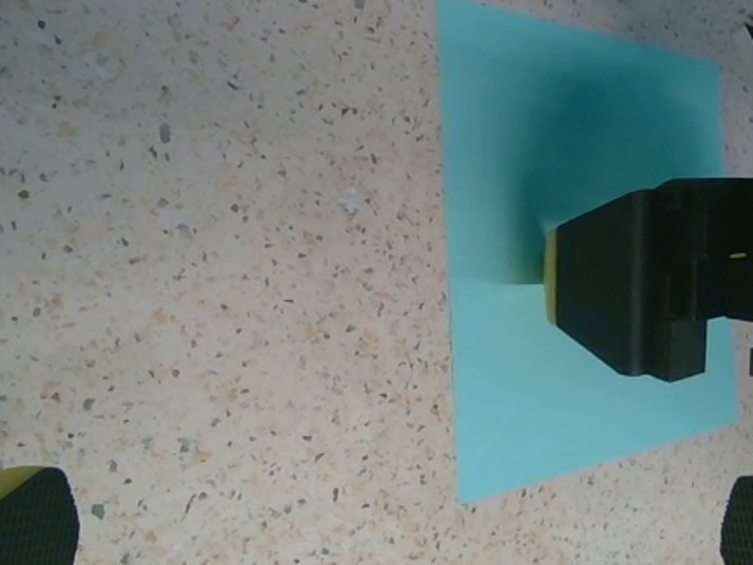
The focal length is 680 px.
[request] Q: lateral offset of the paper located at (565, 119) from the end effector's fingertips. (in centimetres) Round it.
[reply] Right by 7 cm.
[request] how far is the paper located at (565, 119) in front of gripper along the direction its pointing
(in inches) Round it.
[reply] 9 in.
